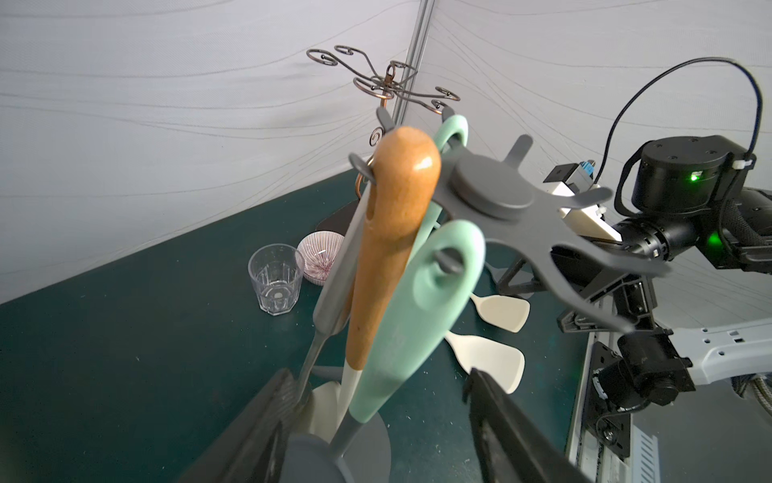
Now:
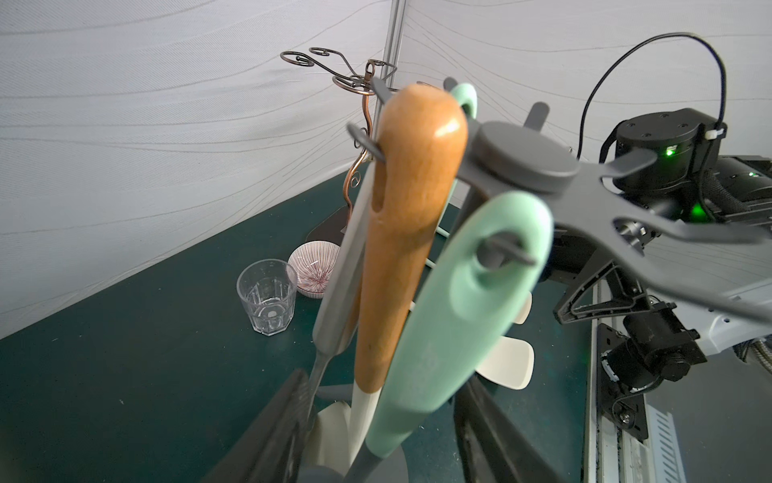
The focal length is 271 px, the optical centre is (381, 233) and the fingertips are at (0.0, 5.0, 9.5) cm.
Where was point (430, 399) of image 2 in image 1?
[399, 369]
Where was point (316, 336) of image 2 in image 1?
[316, 317]
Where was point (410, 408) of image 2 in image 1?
[384, 376]
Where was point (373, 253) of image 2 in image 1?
[364, 252]
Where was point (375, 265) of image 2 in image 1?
[365, 262]
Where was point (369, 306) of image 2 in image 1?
[360, 294]
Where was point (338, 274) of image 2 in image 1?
[339, 265]
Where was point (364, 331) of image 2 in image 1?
[354, 315]
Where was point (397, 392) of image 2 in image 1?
[375, 363]
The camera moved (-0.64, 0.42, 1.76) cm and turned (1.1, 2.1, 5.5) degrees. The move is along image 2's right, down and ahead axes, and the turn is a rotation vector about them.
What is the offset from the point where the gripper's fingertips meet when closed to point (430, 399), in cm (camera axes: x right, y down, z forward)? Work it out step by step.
Match in image 1: (399, 369)
Lens distortion: small
Without the rotation = (399, 369) rotated by (-1.1, -2.1, -5.5) degrees = (402, 373)
Shift in x = 402 - 430 = -28 px
Pixels from centre = 402 - 381 = 21 px
Depth = (focal length * move right - pixels from centre * move ahead) / shift = (271 * (-0.64) - 21 * 1.76) / (-28) = (-173.44 - 36.96) / (-28) = -210.4 / (-28) = 7.5 cm
Right of the camera ~ 1.4 cm
Down from the camera ~ 4.3 cm
From the fingertips = (right, down, depth) - fingertips = (1.4, 4.3, 7.5) - (0.0, 5.0, 9.5) = (1.4, -0.7, -2.0) cm
Between the fingers? maybe
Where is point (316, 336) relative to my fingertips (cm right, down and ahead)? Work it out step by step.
Match in image 1: (316, 317)
Lens distortion: small
Without the rotation = (316, 317) rotated by (-1.1, -2.1, -5.5) degrees = (314, 330)
Shift in y = 330 - 336 = -6 px, too small to triangulate
Depth ~ 13.9 cm
Right of the camera ~ -3.3 cm
Down from the camera ~ 5.0 cm
From the fingertips = (right, down, depth) - fingertips = (-3.3, 5.0, 13.9) - (0.0, 5.0, 9.5) = (-3.3, 0.0, 4.4) cm
Between the fingers? no
